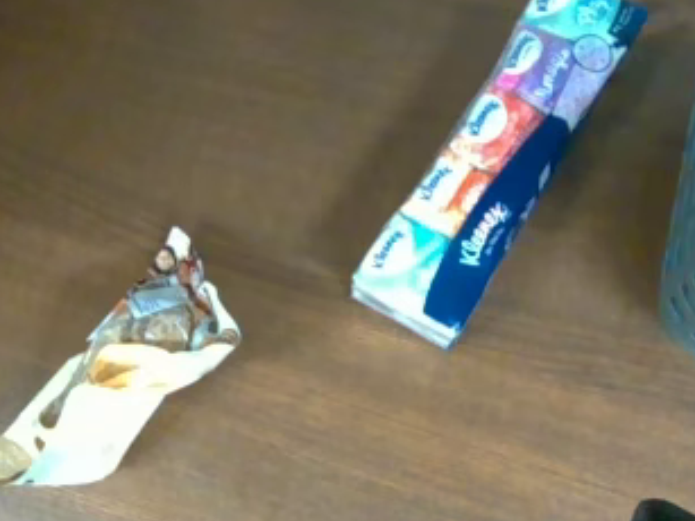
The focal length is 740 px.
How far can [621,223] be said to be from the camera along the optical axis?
21.07 inches

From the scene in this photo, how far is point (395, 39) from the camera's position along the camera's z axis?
1.942ft

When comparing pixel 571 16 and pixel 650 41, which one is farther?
pixel 650 41

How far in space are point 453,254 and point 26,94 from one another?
373 mm

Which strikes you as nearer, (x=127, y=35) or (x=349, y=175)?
(x=349, y=175)

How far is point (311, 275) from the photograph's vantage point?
52.3cm

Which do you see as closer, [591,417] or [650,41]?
[591,417]

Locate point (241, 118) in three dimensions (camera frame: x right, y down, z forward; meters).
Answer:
(-0.084, -0.109, 0.569)

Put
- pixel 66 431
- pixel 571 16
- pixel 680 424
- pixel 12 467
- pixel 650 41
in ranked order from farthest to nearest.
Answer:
pixel 650 41 → pixel 571 16 → pixel 680 424 → pixel 12 467 → pixel 66 431

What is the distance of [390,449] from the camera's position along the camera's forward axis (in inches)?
18.93

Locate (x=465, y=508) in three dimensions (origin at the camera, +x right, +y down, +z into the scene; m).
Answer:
(0.073, 0.156, 0.468)

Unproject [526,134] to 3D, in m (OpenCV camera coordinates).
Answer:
(0.112, -0.080, 0.492)

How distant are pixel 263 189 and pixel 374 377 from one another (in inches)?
6.38

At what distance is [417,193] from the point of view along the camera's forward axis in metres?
0.482

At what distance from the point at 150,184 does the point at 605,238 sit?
32.9 cm

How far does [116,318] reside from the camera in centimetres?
45.7

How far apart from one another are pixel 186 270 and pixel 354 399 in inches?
5.54

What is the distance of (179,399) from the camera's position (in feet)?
1.614

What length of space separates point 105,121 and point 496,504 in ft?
1.317

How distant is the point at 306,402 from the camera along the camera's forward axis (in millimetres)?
491

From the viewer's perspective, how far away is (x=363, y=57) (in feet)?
1.924

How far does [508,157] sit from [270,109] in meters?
0.189

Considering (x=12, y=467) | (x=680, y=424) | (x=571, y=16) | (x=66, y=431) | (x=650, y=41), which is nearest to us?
(x=66, y=431)
